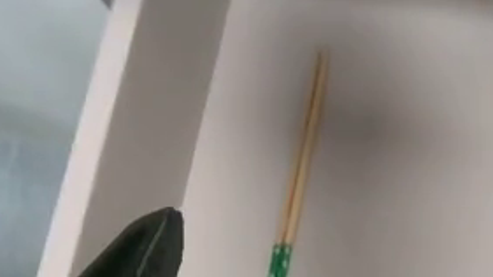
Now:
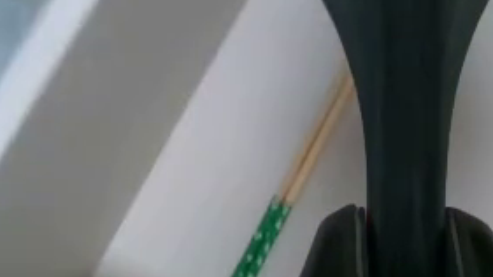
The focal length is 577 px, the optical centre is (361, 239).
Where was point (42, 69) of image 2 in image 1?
[76, 201]
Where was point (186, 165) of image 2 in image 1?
[197, 237]
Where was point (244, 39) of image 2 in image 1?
[214, 121]
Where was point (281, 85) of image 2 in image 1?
[254, 149]
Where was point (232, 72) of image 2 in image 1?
[212, 151]
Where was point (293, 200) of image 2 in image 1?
[291, 240]
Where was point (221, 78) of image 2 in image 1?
[205, 157]
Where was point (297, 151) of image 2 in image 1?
[283, 199]
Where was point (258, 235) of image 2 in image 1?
out of view
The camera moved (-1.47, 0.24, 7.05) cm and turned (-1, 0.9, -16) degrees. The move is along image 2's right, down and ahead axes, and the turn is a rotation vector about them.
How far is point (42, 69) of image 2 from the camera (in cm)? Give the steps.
Match in image 1: (76, 201)
Lens distortion: small
With the camera's turn undone = (76, 201) rotated by (1, -0.9, 16) degrees = (87, 111)
Parallax in x = 87 − 42 = 45 px
Pixels from centre = 87 − 361 = -274 px
Depth = (focal length × move right − pixels from centre × move ahead) / parallax = (577 × (-1.47) − (-274) × 7.05) / 45 = (-848.19 − (-1931.7)) / 45 = 1083.51 / 45 = 24.1 cm
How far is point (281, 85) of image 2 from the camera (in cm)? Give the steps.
Match in image 1: (254, 149)
Lens distortion: small
With the camera's turn undone = (254, 149) rotated by (1, -0.9, 16) degrees = (275, 111)
Parallax in y = 111 − 85 = 26 px
Pixels from centre = 111 − 239 = -128 px
Depth = (focal length × move down − pixels from centre × move ahead) / parallax = (577 × 0.24 − (-128) × 7.05) / 26 = (138.48 − (-902.4)) / 26 = 1040.88 / 26 = 40.0 cm
